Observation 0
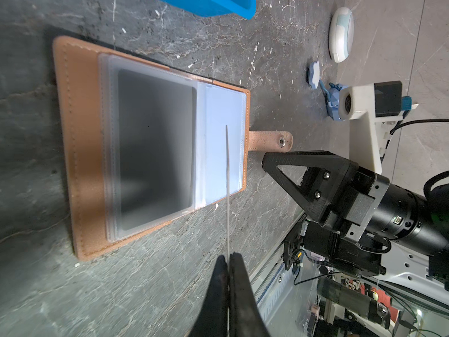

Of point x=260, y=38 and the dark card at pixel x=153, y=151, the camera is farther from point x=260, y=38.
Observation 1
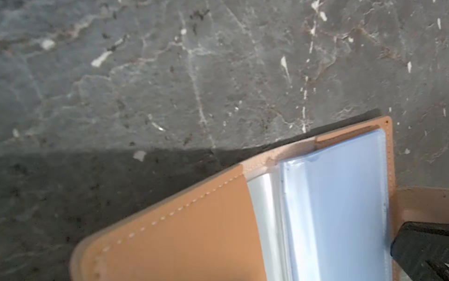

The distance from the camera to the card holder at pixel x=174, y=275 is 0.080 metres.
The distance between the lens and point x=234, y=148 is 0.113 metres.
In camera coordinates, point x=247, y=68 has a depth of 0.116 metres.
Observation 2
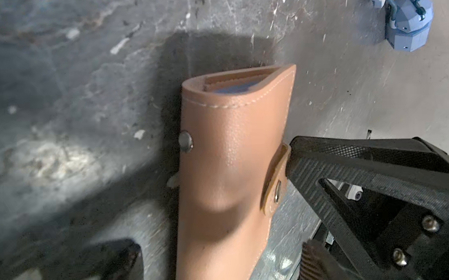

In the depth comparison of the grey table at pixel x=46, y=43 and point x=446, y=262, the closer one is the grey table at pixel x=46, y=43.
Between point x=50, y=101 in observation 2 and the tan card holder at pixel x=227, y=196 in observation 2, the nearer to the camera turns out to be point x=50, y=101 in observation 2.
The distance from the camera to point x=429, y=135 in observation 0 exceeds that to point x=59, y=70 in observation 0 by 0.416 metres.
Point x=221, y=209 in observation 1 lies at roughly 0.095 metres from the camera.
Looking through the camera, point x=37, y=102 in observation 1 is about 0.083 metres away.
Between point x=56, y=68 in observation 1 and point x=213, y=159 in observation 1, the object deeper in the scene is point x=213, y=159 in observation 1.
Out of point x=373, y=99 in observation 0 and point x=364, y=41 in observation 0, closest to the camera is point x=373, y=99 in observation 0.
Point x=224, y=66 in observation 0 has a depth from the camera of 0.172 metres.
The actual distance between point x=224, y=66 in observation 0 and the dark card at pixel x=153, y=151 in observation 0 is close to 0.104 metres.
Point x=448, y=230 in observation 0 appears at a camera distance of 0.161 metres.
